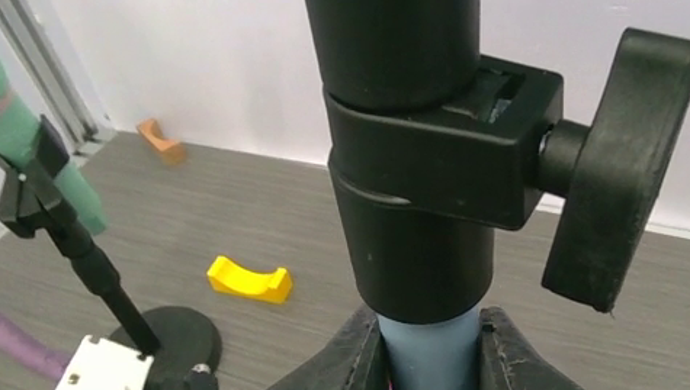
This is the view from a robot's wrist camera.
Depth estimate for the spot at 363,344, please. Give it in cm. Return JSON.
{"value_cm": 11.2}
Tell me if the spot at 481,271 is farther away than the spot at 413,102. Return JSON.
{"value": true}
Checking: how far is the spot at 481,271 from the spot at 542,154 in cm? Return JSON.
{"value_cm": 2.8}
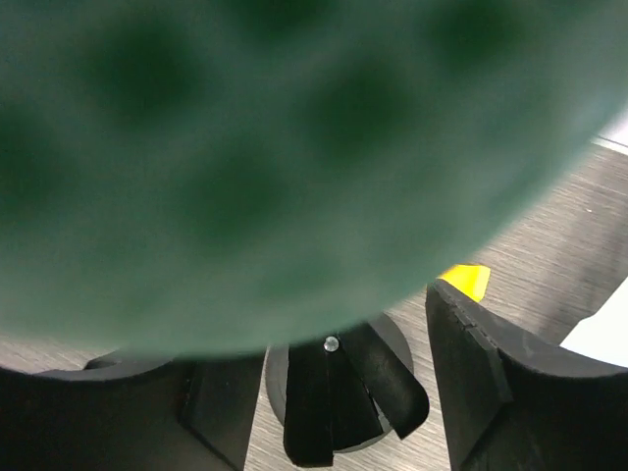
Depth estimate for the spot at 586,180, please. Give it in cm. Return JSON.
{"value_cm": 36.1}
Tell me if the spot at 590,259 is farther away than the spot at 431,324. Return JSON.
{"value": true}
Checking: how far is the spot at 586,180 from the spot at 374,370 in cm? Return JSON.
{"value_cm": 35.2}
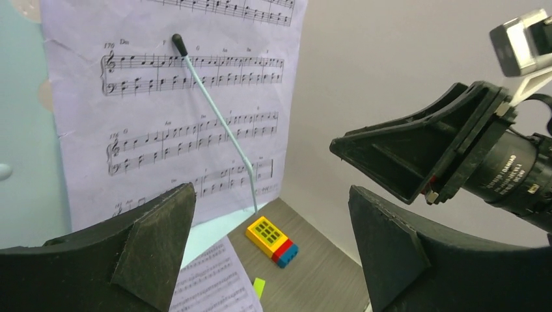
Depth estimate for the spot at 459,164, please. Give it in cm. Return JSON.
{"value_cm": 21.1}
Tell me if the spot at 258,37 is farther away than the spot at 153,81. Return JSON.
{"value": true}
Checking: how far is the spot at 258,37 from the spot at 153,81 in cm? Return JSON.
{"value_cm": 9.9}
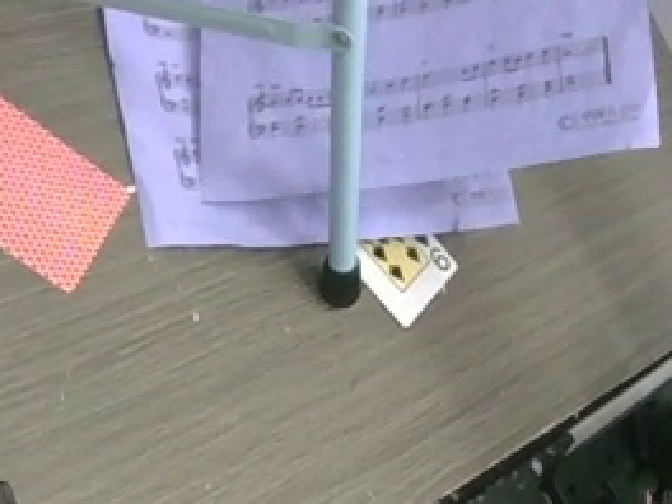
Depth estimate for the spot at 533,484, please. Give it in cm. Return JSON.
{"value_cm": 57.8}
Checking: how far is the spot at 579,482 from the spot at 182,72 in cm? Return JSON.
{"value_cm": 29.7}
